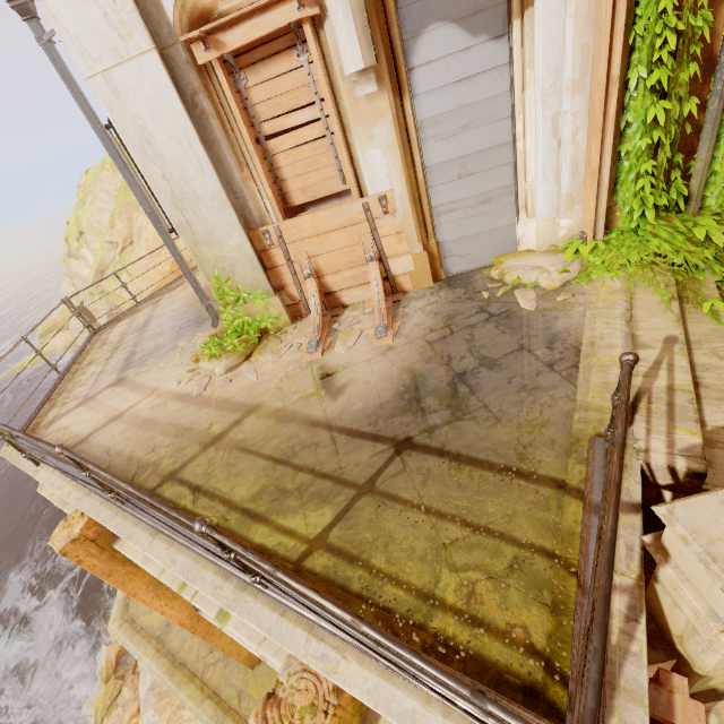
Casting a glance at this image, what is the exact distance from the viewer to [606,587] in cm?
141

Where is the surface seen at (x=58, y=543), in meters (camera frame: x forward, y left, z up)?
(4.49, 3.77, -2.25)

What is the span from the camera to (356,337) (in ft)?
17.4

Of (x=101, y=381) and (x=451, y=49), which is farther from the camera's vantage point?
(x=101, y=381)

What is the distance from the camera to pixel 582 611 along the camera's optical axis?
2080 mm

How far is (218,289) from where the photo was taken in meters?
5.87

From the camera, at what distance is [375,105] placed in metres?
4.50

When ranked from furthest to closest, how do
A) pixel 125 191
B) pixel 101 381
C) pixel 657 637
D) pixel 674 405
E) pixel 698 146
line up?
pixel 125 191 → pixel 101 381 → pixel 698 146 → pixel 674 405 → pixel 657 637

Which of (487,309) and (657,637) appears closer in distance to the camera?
(657,637)

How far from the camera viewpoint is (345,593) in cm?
262

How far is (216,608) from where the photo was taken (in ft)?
12.2

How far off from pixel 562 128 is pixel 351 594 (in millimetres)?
5577

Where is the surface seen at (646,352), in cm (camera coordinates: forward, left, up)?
(352, -276, 9)

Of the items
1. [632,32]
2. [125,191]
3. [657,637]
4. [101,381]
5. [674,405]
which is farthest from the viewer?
[125,191]

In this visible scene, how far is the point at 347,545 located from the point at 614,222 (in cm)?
542

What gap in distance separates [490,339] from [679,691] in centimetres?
319

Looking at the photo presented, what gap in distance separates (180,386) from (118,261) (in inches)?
1132

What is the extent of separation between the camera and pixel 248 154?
5.03m

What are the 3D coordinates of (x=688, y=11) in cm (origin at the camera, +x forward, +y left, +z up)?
(377, -340, 365)

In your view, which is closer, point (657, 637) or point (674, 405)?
point (657, 637)

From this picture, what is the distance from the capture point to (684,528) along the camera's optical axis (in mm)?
1791

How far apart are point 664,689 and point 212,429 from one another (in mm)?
4567

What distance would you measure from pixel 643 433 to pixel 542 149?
12.4 feet
